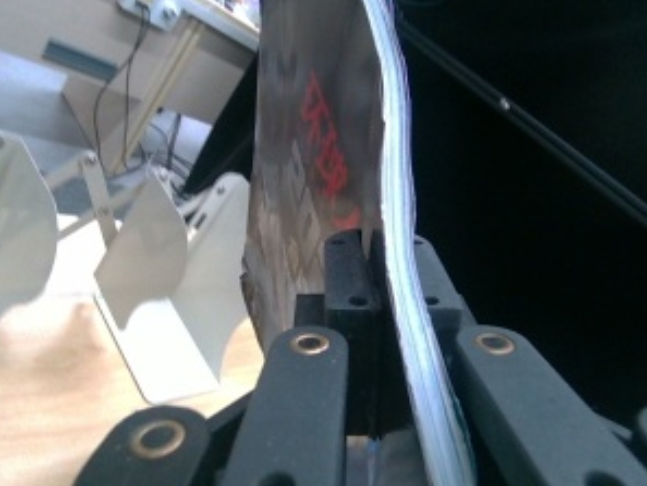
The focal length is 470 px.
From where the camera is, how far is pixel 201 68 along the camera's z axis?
173.8 centimetres

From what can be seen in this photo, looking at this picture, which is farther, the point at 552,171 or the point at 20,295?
the point at 552,171

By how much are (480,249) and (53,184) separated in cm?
114.1

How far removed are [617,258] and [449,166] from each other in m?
0.489

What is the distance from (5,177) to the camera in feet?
1.089

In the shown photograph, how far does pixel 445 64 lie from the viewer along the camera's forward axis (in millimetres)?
1337

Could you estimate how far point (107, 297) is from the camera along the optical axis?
0.452 m

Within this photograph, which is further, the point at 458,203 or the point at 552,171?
the point at 458,203

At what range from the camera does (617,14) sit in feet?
3.710

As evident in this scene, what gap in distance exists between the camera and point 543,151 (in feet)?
3.960

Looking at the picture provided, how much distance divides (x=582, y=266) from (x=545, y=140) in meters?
0.331

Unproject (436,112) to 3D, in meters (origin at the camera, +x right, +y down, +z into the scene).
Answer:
(0.333, -0.384, 1.384)

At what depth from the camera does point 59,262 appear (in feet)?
1.571

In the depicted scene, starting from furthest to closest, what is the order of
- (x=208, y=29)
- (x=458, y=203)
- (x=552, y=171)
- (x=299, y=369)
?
1. (x=208, y=29)
2. (x=458, y=203)
3. (x=552, y=171)
4. (x=299, y=369)

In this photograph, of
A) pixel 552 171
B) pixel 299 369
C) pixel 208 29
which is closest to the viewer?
pixel 299 369

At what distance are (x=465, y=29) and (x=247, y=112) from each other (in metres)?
0.722

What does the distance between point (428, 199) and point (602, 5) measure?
2.109ft

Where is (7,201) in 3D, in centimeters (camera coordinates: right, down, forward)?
(-22.1, -2.9, 33.0)

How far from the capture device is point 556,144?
119.0 cm

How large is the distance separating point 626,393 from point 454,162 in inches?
28.32

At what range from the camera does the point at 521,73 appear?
1.246 m

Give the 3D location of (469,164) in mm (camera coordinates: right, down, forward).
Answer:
(411, -221, 1327)

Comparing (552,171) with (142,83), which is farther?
(142,83)
